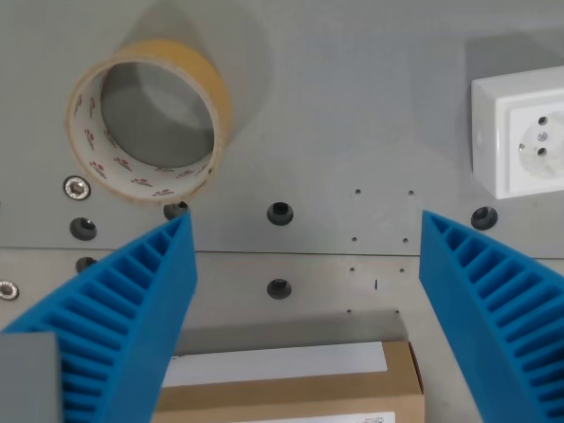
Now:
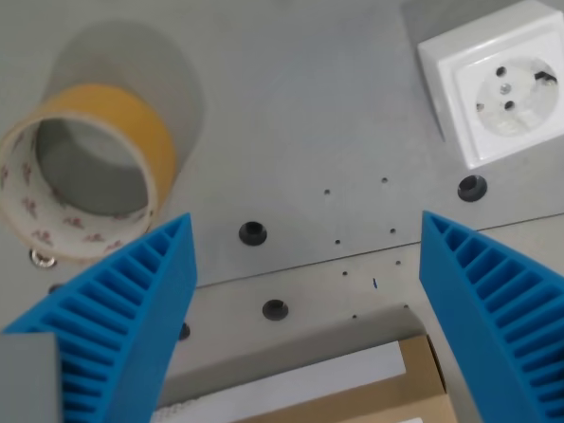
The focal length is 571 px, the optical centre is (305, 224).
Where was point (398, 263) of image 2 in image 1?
[402, 270]
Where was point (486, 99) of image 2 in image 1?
[527, 141]
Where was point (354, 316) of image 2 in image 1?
[349, 310]
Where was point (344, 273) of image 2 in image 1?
[351, 269]
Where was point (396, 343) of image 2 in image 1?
[380, 344]
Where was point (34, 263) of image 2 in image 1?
[67, 193]
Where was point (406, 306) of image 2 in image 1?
[397, 312]
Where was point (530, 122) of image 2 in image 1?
[557, 170]
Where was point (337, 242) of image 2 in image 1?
[354, 239]
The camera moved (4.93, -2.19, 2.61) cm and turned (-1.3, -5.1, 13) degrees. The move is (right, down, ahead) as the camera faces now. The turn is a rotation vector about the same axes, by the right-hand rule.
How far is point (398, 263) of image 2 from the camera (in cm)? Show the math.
Match in image 1: (402, 270)
Lens distortion: small
Corrected for the turn = (402, 270) rotated by (1.3, 5.1, -13) degrees = (461, 229)
Parallax in x = 461 - 398 = 63 px
Pixels from centre = 461 - 305 = 156 px
Depth = (focal length * move right - pixels from centre * move ahead) / parallax = (571 * 4.93 - 156 * 2.61) / 63 = (2815.03 - 407.16) / 63 = 2407.87 / 63 = 38.2 cm
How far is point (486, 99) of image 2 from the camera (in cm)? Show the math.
Match in image 1: (527, 141)
Lens distortion: small
Corrected for the turn = (527, 141) rotated by (1.3, 5.1, -13) degrees = (561, 69)
Parallax in x = 561 - 486 = 75 px
Pixels from centre = 561 - 305 = 256 px
Depth = (focal length * move right - pixels from centre * move ahead) / parallax = (571 * 4.93 - 256 * 2.61) / 75 = (2815.03 - 668.16) / 75 = 2146.87 / 75 = 28.6 cm
